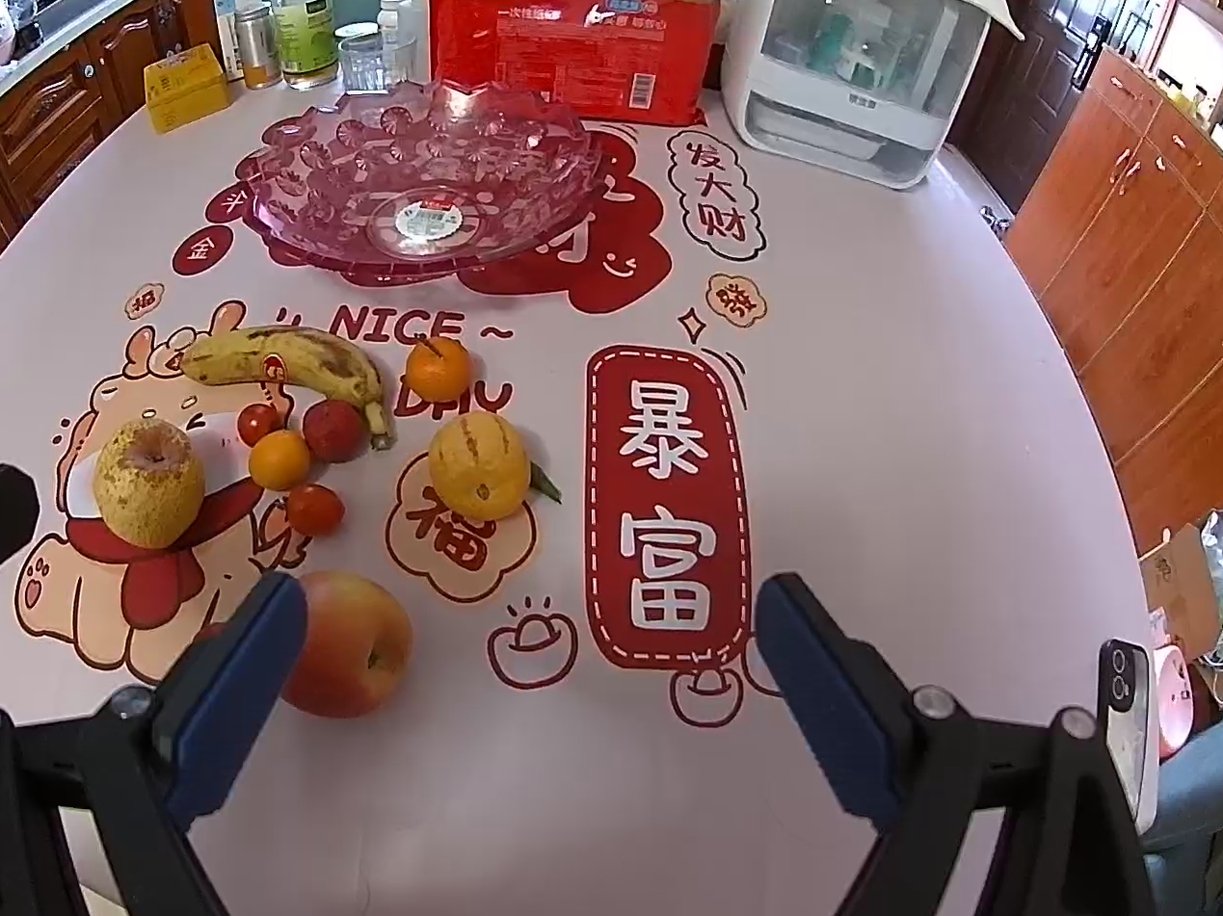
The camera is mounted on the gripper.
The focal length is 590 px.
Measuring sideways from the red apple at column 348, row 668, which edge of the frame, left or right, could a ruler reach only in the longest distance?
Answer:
Right
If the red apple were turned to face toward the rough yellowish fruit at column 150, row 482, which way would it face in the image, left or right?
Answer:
Left
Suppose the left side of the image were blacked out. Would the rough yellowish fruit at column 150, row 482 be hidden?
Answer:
Yes
